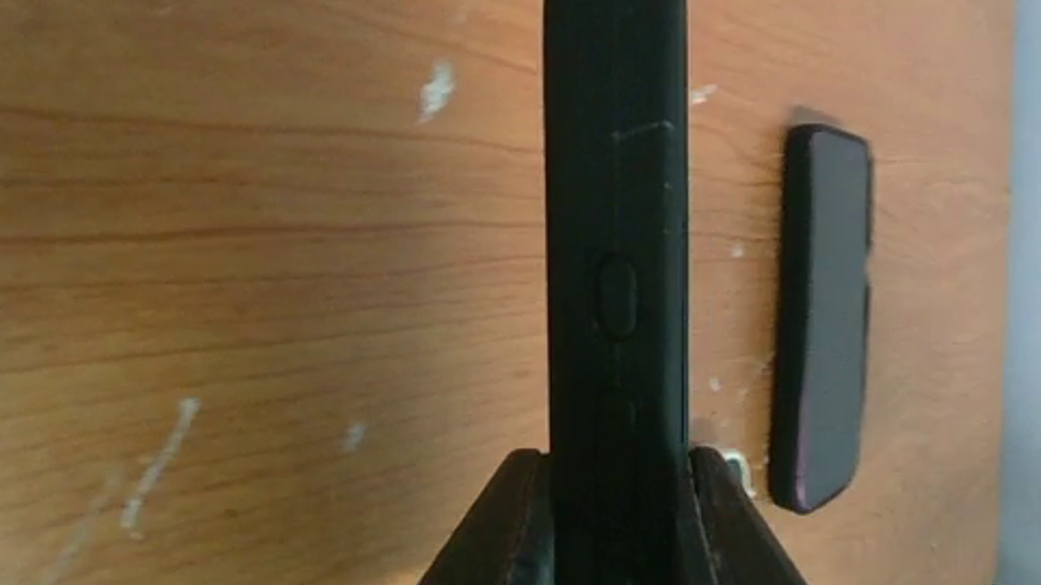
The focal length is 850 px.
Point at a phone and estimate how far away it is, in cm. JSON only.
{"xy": [829, 172], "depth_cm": 33.8}
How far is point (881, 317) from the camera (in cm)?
44.1
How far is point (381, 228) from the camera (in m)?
0.168
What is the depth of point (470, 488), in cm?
19.1
